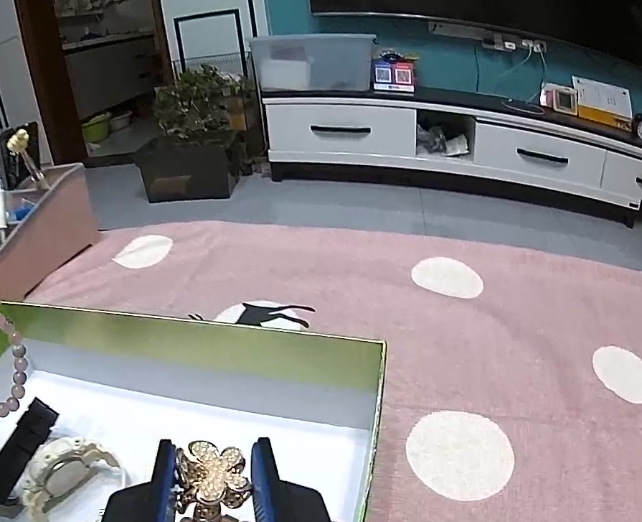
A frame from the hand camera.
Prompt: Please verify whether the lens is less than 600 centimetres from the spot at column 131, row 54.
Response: Yes

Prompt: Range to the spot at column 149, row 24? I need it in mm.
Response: 3411 millimetres.

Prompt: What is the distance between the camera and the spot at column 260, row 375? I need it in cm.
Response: Depth: 25.5 centimetres.

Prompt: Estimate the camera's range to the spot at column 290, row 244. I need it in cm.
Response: Estimated at 47.5 centimetres.

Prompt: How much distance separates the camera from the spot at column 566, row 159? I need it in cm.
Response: Approximately 160.6 centimetres.

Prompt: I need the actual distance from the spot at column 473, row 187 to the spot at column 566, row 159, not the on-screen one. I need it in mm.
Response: Around 443 millimetres, point to point.

